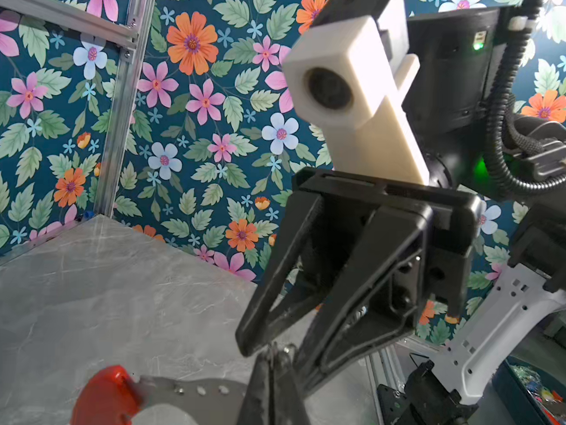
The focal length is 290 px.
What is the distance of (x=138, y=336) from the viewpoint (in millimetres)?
474

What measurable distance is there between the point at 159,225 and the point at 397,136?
74.7cm

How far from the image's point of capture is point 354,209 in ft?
0.50

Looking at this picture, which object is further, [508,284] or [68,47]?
[68,47]

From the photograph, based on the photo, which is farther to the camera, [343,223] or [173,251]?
[173,251]

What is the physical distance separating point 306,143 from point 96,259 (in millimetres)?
500

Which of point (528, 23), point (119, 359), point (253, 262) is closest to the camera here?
point (528, 23)

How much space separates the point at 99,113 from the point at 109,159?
0.371 ft

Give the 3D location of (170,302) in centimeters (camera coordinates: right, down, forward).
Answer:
(-22.0, 16.3, 56.2)

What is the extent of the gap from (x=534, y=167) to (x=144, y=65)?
0.73 metres

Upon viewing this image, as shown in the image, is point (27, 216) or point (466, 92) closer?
point (466, 92)

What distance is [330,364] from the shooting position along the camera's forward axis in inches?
4.88

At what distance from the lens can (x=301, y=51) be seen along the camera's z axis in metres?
0.11

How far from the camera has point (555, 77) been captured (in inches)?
23.05

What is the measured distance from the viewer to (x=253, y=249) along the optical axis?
775mm

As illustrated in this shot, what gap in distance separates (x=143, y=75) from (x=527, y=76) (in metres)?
0.82

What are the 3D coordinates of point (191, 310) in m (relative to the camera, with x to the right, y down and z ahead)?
(-0.180, 0.178, 0.567)

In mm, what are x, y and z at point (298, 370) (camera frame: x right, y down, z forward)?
(6, 55, 111)

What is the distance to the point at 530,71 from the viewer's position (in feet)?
1.92

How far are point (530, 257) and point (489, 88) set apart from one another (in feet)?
1.02

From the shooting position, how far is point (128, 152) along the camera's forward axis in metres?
0.72

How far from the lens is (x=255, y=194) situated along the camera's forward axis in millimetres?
725

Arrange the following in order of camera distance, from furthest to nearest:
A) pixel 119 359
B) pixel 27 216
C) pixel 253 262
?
1. pixel 253 262
2. pixel 27 216
3. pixel 119 359
